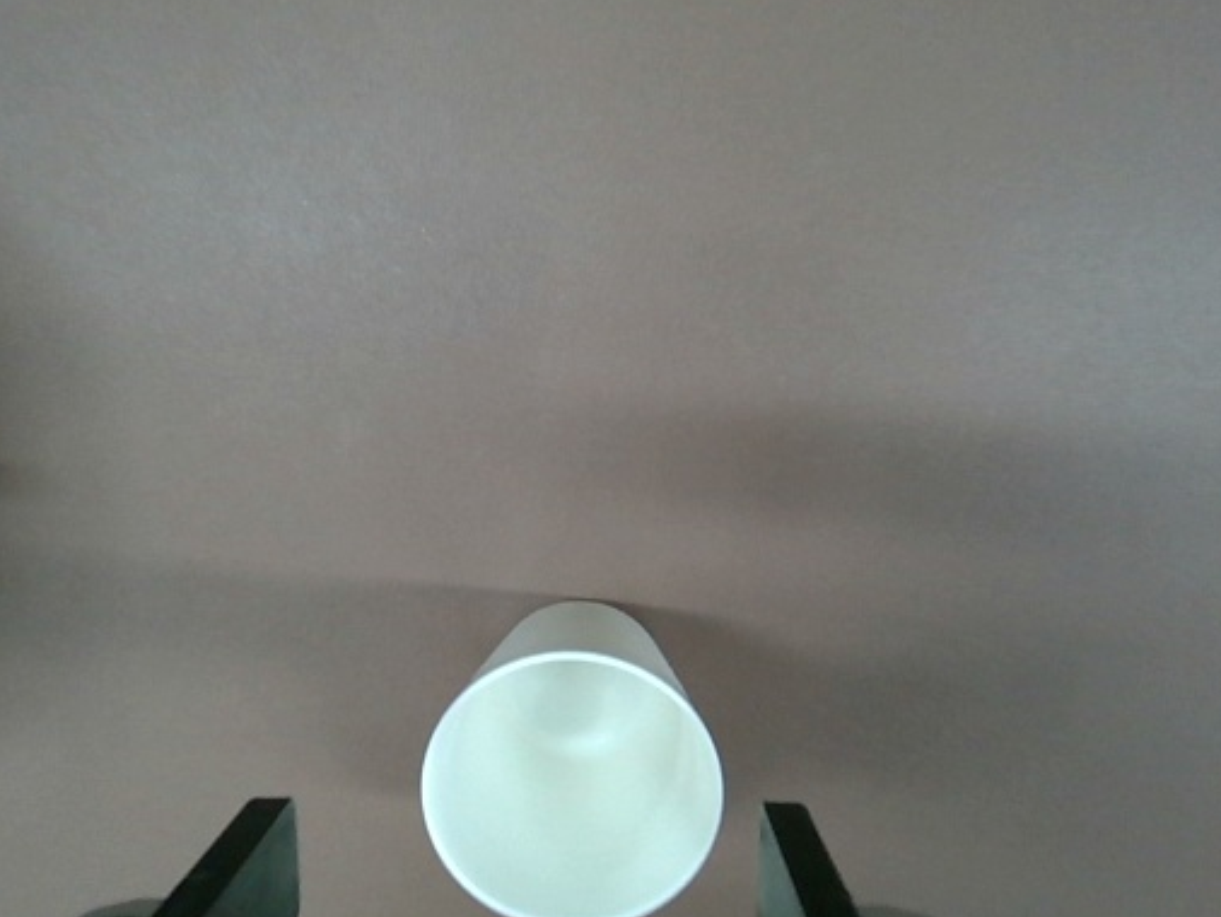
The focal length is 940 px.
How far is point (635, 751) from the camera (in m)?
0.303
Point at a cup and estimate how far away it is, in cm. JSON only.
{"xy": [573, 768], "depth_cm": 30.6}
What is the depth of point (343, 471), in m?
0.305
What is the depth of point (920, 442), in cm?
30.0
